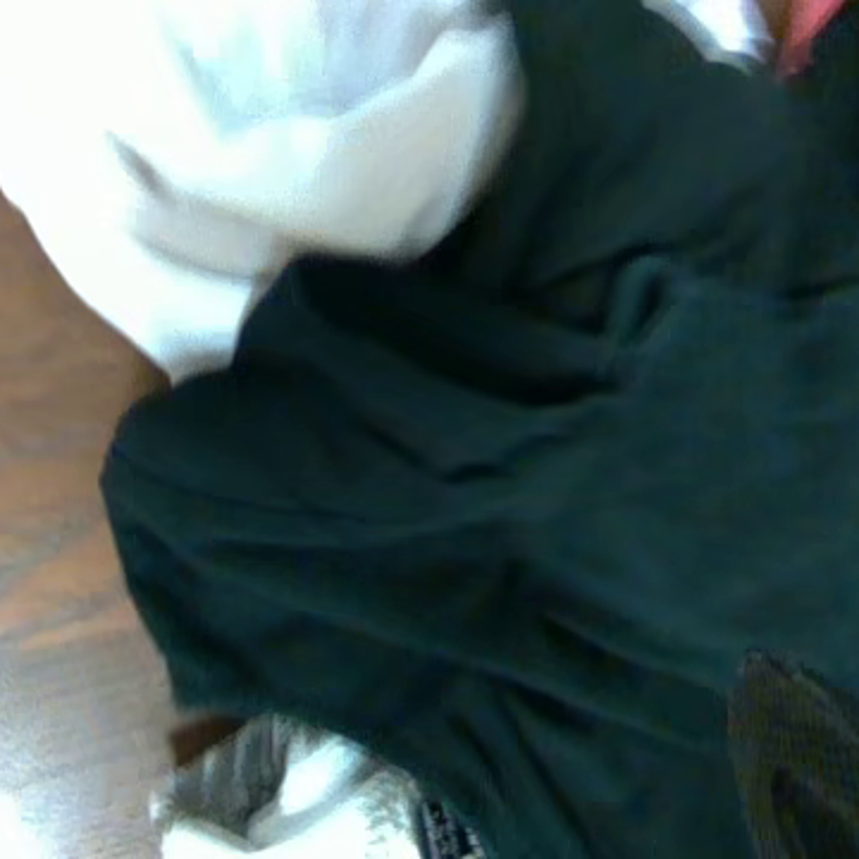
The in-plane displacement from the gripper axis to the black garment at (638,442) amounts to 3.0 inches to the right and 0.9 inches down.
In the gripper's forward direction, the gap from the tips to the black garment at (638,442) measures 4.8 inches.
